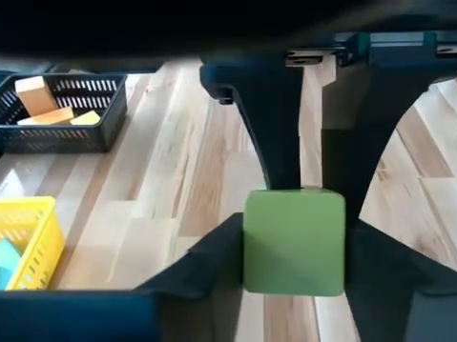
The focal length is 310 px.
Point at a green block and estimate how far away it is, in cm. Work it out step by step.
Location: (293, 218)
Opposite edges: (294, 191), (294, 294)
Apparent span = 294 - 191 = 103 px
Physical span ≈ 3.0 cm
Distance = focal length × physical span / apparent span = 310 × 3.0 / 103 = 9.0 cm
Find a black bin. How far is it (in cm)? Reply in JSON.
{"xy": [87, 91], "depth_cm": 40.9}
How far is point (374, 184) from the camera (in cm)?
34.4
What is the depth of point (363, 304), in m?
0.081
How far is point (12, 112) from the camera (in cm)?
39.0
